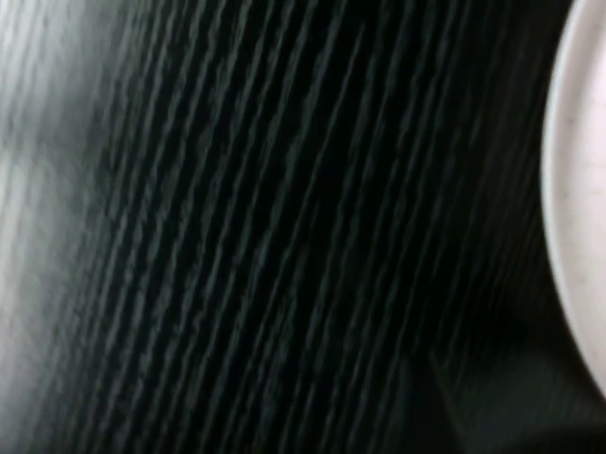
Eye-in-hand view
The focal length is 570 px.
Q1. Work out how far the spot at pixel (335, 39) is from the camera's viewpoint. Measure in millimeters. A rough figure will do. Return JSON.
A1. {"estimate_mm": 142}

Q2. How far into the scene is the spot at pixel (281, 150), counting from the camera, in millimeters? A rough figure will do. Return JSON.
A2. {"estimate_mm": 146}

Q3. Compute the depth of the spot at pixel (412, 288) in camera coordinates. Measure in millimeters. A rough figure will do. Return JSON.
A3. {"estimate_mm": 152}

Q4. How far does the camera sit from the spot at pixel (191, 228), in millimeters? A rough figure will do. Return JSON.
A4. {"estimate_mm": 150}

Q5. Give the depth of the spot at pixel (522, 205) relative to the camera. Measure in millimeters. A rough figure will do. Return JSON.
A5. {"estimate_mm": 149}

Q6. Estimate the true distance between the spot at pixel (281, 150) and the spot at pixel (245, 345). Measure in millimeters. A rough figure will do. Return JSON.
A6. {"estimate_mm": 53}

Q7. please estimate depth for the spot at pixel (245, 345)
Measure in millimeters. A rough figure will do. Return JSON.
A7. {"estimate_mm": 155}

